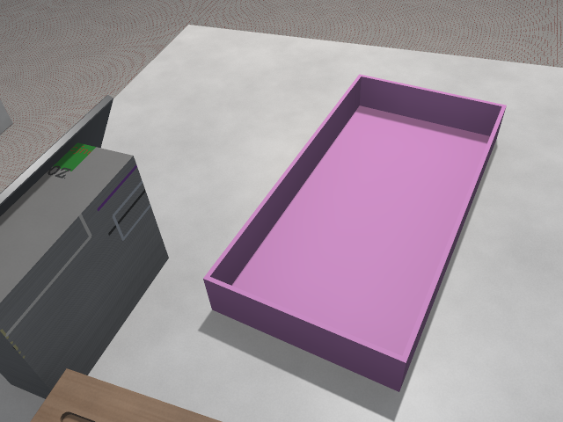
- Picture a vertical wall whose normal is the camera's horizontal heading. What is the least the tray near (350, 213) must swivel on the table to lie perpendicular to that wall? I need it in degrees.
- About 32 deg.
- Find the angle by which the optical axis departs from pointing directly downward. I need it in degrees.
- About 44 deg.
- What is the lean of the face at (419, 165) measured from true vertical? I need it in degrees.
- About 90 deg.
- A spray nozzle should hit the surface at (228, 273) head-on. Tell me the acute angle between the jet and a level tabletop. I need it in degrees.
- About 0 deg.
